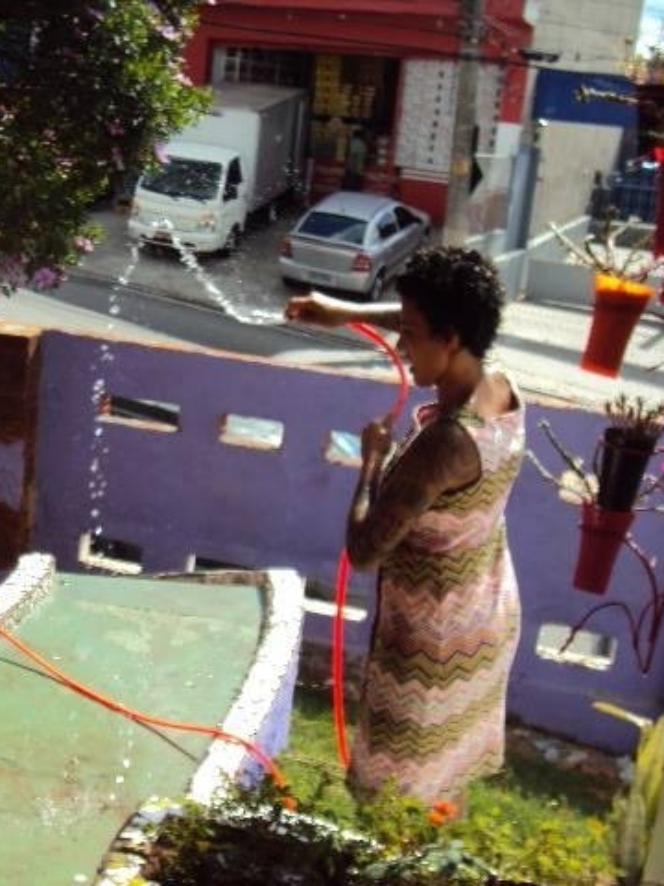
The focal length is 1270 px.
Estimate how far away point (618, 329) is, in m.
3.152
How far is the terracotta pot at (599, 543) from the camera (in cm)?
327.9
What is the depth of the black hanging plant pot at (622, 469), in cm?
321.1
